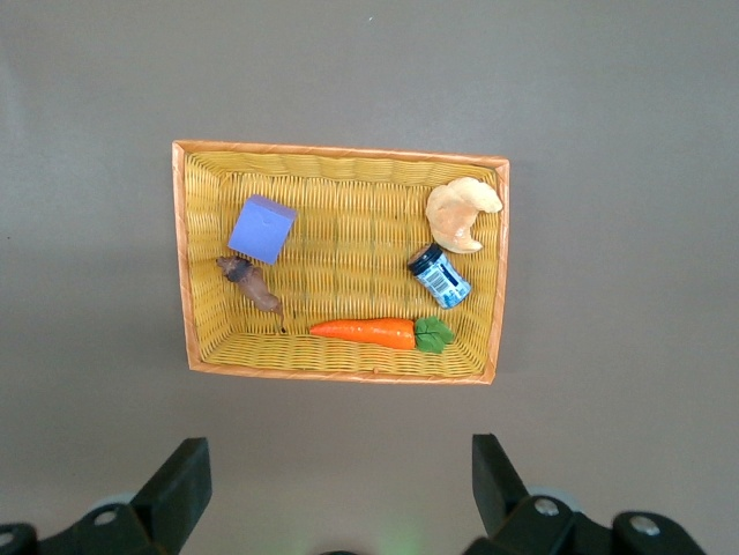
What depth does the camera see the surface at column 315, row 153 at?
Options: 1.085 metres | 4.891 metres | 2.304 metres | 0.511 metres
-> 0.511 metres
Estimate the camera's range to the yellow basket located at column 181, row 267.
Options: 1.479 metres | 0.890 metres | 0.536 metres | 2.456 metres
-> 0.536 metres
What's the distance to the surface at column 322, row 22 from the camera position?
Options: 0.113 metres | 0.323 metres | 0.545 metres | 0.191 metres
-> 0.545 metres
